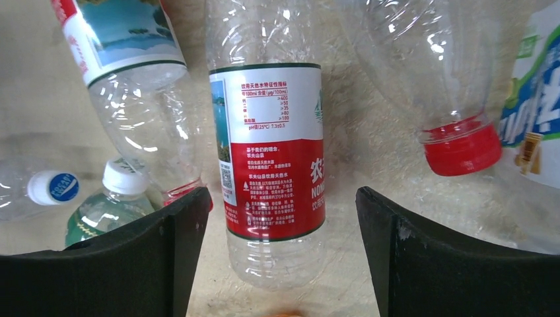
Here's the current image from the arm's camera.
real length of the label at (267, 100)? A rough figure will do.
0.09 metres

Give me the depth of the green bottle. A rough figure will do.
0.22 metres

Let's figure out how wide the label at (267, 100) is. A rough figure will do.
0.06 metres

